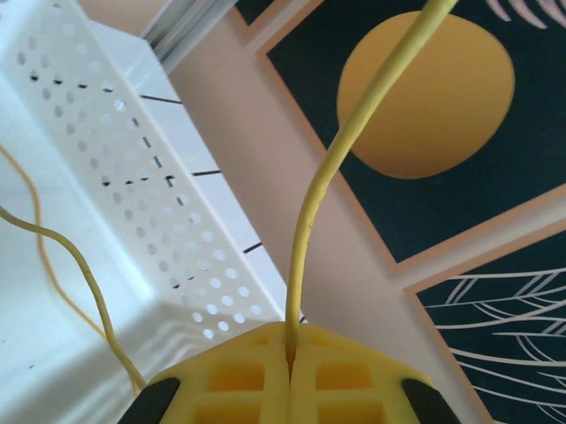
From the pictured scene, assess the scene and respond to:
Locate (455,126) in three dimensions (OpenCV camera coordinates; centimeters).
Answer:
(18.8, -9.4, 37.4)

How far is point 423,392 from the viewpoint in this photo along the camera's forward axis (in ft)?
0.199

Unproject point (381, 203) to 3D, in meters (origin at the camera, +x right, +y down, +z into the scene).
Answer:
(0.120, -0.012, 0.419)

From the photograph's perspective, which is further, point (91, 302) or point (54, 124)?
point (54, 124)

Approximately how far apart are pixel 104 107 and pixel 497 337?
45.2 centimetres

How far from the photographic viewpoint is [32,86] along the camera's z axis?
0.804 feet

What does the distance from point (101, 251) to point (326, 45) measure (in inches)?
13.11

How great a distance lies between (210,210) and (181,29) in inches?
13.43

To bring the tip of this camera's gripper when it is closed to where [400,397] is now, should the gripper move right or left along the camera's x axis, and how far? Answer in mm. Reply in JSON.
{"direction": "right", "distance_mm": 19}

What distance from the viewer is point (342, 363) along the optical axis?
0.235 ft

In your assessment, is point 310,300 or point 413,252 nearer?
point 413,252

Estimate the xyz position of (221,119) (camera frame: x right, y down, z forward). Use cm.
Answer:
(-8.1, -12.9, 47.6)

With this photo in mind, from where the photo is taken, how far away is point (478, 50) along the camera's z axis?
35.3 centimetres

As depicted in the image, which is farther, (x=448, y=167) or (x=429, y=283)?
(x=429, y=283)

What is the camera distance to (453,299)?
405mm

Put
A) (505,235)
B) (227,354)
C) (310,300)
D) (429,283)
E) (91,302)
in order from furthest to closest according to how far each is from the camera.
(310,300) > (429,283) > (505,235) > (91,302) > (227,354)

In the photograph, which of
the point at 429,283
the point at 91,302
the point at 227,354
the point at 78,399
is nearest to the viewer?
the point at 227,354

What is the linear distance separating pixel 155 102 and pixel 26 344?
28.2cm

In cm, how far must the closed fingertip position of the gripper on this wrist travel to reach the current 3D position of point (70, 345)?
16.6

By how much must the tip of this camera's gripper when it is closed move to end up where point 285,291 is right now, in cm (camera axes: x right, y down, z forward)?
(0.3, 5.6, 31.1)

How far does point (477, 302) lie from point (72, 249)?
405 mm

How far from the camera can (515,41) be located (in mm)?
339

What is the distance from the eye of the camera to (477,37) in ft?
1.152

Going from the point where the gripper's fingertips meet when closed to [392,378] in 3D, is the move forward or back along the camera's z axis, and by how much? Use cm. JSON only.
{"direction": "back", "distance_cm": 2.9}

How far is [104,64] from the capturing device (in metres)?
0.229

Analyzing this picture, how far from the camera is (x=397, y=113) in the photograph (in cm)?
39.4

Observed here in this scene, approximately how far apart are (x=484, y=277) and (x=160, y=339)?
344mm
